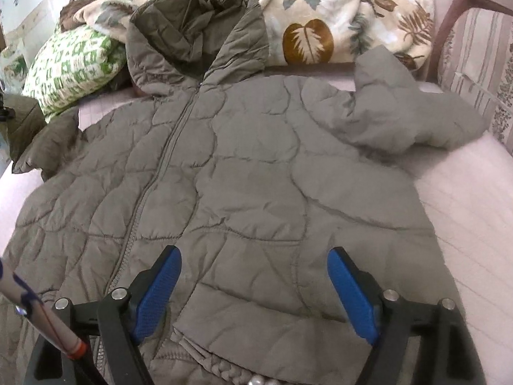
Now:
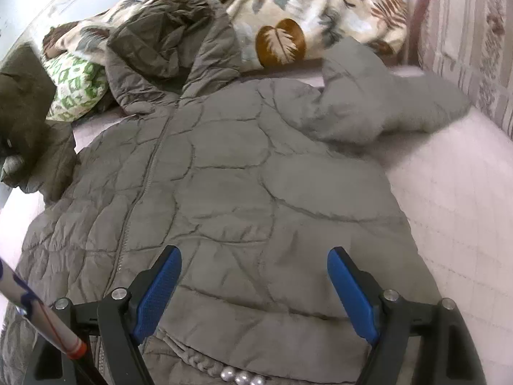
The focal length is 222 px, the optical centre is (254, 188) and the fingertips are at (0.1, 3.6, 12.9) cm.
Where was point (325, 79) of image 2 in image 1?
[357, 84]
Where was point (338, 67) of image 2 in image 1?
[373, 73]
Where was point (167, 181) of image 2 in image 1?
[186, 167]
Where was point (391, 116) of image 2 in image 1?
[424, 129]
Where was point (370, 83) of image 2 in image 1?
[404, 94]
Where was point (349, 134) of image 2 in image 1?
[382, 141]
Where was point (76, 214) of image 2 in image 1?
[79, 193]
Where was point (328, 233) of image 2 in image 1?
[365, 238]
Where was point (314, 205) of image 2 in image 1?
[350, 208]
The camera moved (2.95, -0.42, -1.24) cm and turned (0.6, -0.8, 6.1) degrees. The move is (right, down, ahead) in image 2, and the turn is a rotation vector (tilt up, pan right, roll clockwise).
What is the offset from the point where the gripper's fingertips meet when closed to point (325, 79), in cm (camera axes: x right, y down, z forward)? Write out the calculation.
In image 1: (357, 84)
Lens distortion: too large to triangulate
Depth ≈ 24.8 cm
Right of the camera ≈ 9.0 cm
Down from the camera ≈ -13.7 cm
Offset = (right, down, depth) − fingertips = (9.0, -13.7, 24.8) − (0.1, 3.6, 12.9) = (8.9, -17.3, 11.9) cm
Between the fingers? no
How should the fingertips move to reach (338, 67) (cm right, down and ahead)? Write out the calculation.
In image 1: (373, 73)
Lens distortion: too large to triangulate
Depth ≈ 23.0 cm
Right of the camera ≈ 10.3 cm
Down from the camera ≈ -14.9 cm
Offset = (right, down, depth) − fingertips = (10.3, -14.9, 23.0) − (0.1, 3.6, 12.9) = (10.2, -18.5, 10.1) cm
Between the fingers? no
